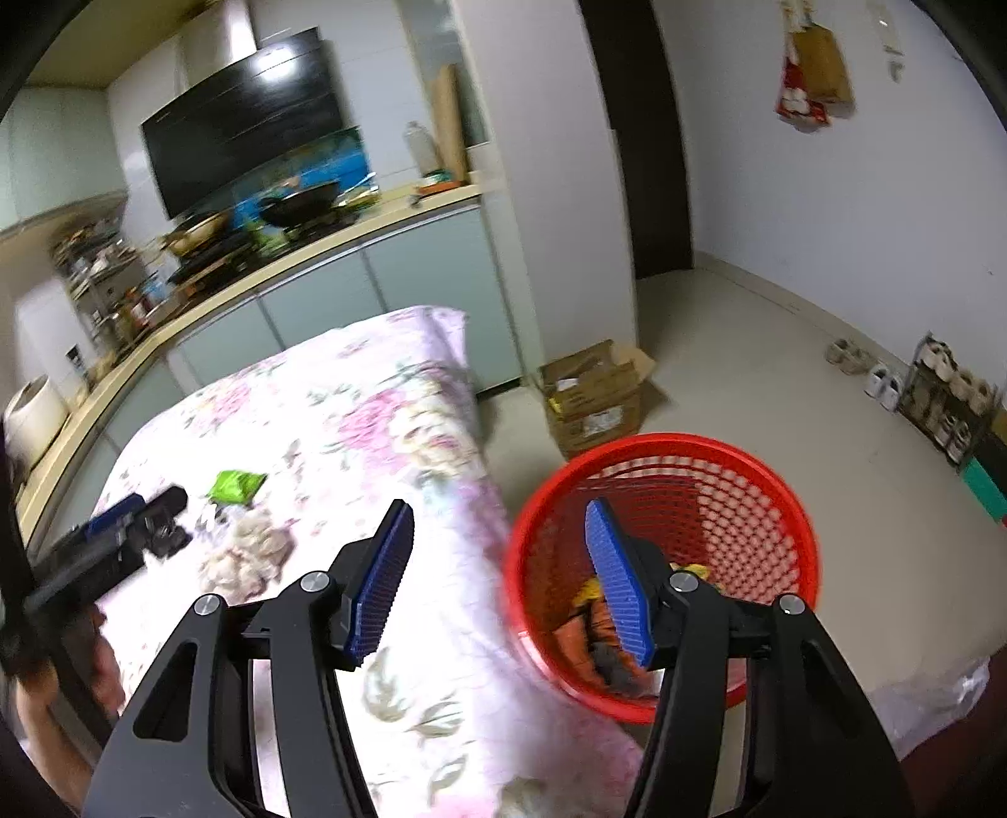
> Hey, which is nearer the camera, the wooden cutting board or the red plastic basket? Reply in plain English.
The closer one is the red plastic basket.
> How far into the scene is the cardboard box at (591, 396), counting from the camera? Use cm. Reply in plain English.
103.8cm, roughly.
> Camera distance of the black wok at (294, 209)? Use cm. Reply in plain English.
I'd estimate 101.4cm.
